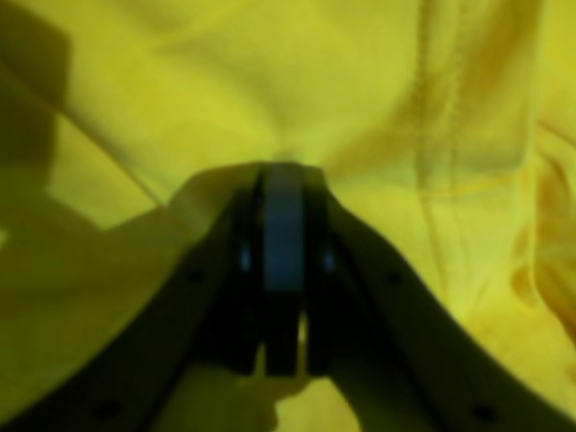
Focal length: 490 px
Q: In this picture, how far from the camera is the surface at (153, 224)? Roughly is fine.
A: Somewhere near 4 in.
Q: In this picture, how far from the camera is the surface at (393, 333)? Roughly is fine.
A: Somewhere near 3 in.
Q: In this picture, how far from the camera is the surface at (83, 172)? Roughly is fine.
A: Somewhere near 4 in.
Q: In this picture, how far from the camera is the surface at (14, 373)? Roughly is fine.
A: Somewhere near 4 in.
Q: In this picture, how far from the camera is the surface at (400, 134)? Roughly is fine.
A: Somewhere near 4 in.
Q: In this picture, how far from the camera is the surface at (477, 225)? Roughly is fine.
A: Somewhere near 5 in.
